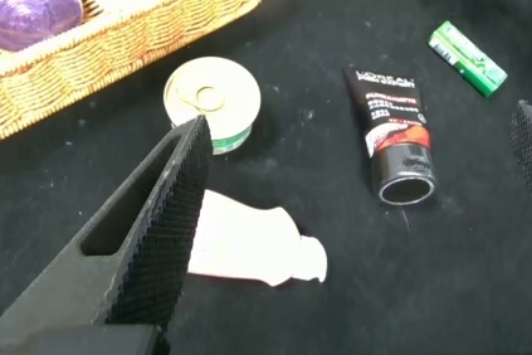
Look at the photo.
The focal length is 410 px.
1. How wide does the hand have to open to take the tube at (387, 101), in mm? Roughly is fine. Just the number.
49
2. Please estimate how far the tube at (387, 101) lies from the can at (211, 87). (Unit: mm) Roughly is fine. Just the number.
139
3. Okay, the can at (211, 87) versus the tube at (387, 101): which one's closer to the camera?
can
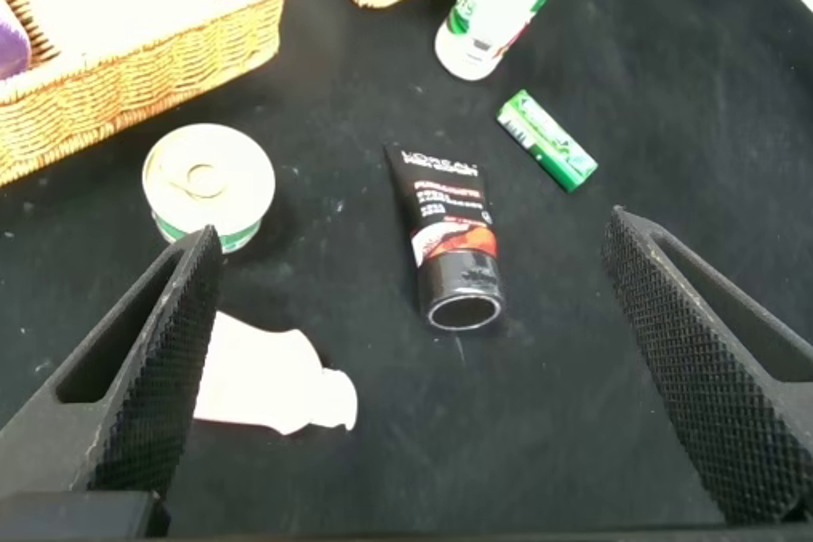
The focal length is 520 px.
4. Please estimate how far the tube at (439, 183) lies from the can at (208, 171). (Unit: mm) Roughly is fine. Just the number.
140
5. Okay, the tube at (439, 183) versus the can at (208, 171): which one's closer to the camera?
can
